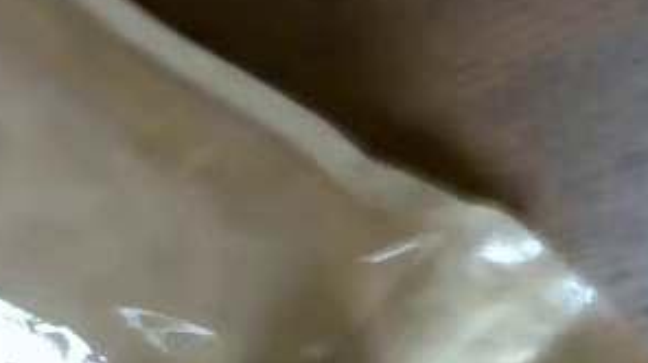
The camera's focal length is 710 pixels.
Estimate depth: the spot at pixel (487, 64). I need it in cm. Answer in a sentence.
From where the picture was taken, the spot at pixel (487, 64) is about 8.3cm away.

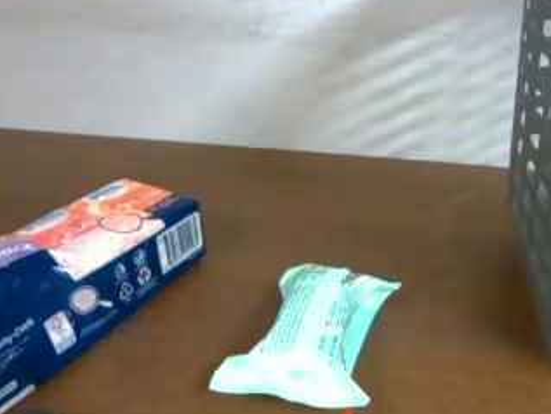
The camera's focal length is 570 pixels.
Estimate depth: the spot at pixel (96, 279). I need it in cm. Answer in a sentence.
From where the picture was taken, the spot at pixel (96, 279) is about 35.3cm away.

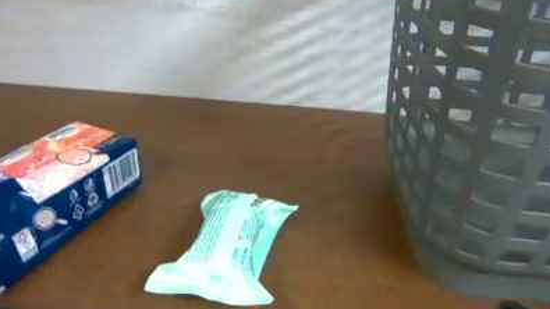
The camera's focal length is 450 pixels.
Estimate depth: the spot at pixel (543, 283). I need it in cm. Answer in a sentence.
From where the picture was taken, the spot at pixel (543, 283) is about 32.0cm away.

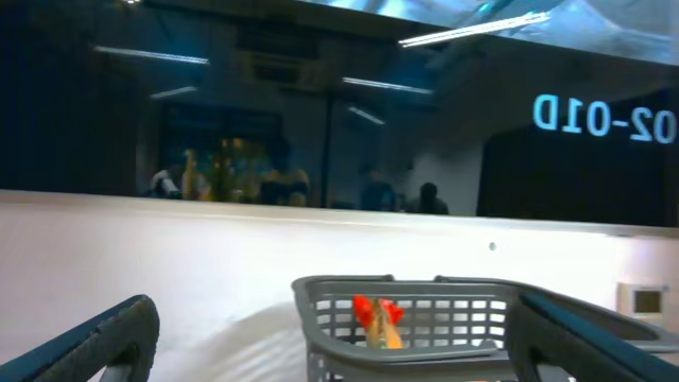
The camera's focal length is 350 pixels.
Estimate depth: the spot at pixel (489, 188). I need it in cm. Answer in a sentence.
From where the picture was taken, the spot at pixel (489, 188) is about 75.5cm away.

